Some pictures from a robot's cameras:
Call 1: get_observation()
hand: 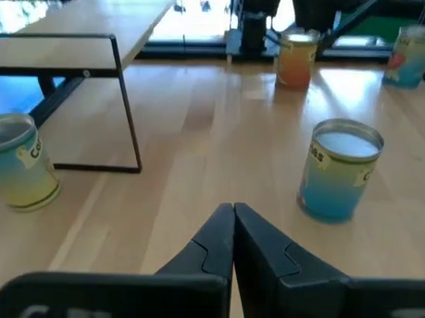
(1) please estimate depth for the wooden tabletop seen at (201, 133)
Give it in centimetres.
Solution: About 48.0 cm.
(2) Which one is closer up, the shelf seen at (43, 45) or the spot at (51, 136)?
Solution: The shelf seen at (43, 45).
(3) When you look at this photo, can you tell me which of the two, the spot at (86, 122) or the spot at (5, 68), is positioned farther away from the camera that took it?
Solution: The more distant is the spot at (86, 122).
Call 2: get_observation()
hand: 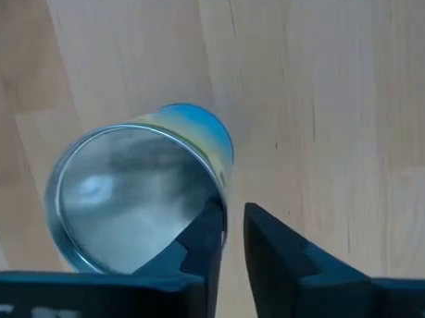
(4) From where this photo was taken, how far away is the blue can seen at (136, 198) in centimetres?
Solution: 12.3 cm.
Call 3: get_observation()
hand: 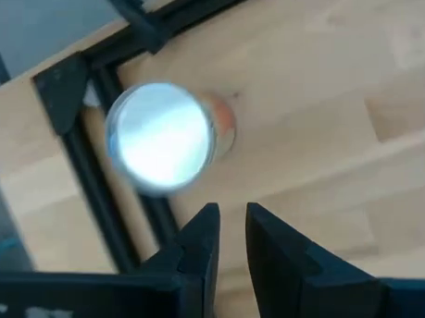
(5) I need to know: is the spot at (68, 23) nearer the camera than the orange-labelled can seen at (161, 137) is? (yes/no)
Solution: no
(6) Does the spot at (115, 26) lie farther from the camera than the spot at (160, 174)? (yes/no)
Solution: yes
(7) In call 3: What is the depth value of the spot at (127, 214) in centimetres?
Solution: It's roughly 29.5 cm from the lens.
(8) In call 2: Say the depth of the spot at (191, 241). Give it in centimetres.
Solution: 7.4 cm, roughly.
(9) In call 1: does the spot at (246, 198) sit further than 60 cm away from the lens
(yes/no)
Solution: no
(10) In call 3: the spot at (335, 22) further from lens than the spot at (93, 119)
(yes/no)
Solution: no
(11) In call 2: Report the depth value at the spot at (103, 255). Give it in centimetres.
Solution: About 12.2 cm from the camera.
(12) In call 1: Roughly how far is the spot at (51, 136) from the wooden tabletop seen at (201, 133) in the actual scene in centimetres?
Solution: Approximately 24.2 cm.
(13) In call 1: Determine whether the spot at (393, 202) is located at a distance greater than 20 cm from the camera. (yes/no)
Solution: yes
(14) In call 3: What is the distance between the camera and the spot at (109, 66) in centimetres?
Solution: 26.5 cm.
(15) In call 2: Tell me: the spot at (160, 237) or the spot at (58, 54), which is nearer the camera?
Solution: Should be the spot at (160, 237).
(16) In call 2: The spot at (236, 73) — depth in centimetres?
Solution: Approximately 17.5 cm.
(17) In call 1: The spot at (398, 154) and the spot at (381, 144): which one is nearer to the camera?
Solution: The spot at (381, 144) sits closer.
